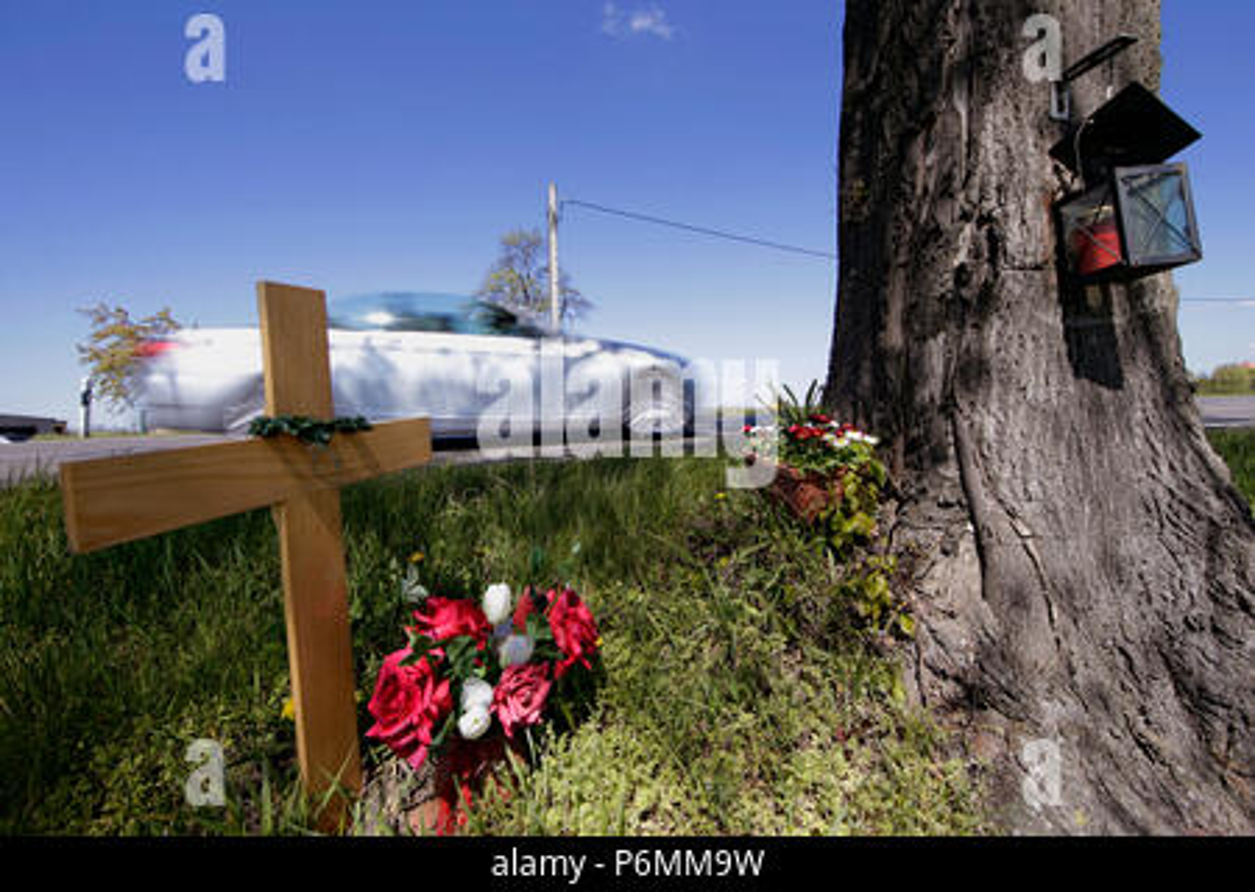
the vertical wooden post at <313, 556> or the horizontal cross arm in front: the horizontal cross arm
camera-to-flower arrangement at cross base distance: 82.2 centimeters
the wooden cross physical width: 46.0 centimeters
